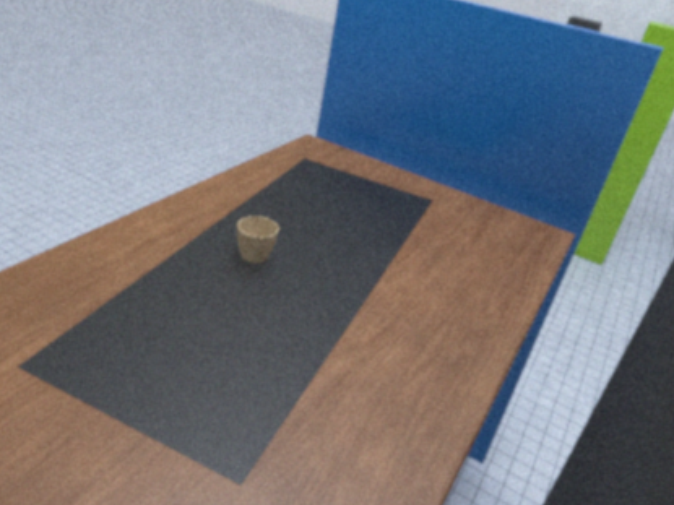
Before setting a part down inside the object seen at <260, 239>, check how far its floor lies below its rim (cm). About 4.4 cm.
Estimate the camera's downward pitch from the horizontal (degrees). About 32 deg.
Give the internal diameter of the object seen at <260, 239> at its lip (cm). About 5.2 cm.
